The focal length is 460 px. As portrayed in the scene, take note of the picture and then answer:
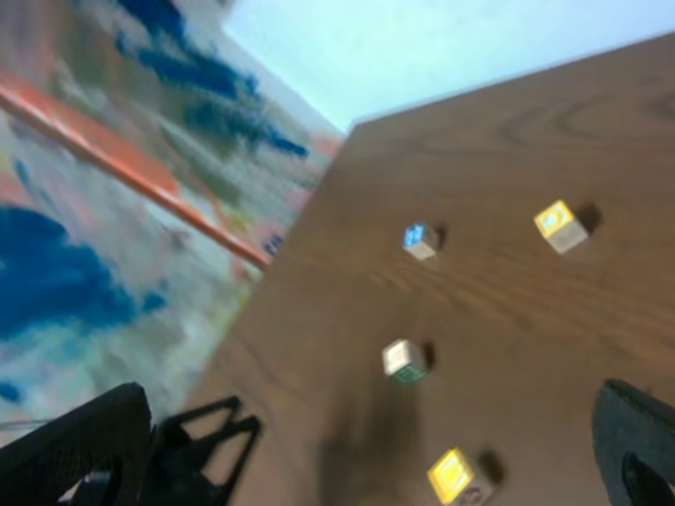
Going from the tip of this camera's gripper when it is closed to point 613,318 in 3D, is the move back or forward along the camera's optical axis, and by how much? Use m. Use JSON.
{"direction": "forward", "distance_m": 0.243}

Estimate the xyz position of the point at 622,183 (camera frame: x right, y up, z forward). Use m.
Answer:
(0.256, 0.063, 0.393)

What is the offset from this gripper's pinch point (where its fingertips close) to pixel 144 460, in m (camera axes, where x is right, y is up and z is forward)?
(-0.046, -0.010, 0.004)

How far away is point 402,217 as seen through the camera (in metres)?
0.66

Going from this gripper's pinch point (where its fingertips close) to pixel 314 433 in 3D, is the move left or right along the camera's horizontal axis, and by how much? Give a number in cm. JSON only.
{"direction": "left", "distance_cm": 3.2}

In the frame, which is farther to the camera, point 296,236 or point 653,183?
point 296,236

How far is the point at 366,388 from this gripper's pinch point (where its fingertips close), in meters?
0.44

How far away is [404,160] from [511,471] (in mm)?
517

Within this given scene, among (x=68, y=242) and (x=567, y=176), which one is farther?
(x=68, y=242)

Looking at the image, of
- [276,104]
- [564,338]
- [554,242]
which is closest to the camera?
[564,338]

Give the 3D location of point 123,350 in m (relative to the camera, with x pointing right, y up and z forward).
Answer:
(-0.419, -0.192, 0.918)

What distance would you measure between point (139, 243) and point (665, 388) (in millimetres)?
906

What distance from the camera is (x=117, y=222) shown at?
36.33 inches

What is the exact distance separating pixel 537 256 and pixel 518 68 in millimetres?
347

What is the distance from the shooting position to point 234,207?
1.04 meters

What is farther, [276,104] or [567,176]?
[276,104]

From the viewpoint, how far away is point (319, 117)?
1142 mm

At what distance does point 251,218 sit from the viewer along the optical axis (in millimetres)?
1062

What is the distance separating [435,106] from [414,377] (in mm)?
487

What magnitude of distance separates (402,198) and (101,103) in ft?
2.07

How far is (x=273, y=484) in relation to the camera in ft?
1.84

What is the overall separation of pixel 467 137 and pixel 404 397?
14.59 inches

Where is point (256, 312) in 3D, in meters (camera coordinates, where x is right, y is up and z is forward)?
(-0.153, -0.114, 0.886)

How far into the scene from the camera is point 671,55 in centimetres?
42.3

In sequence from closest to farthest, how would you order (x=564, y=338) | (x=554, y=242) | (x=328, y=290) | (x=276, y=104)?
(x=564, y=338) < (x=554, y=242) < (x=328, y=290) < (x=276, y=104)

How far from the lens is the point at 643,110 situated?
1.366 ft

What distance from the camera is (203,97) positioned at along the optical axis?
99.9 centimetres
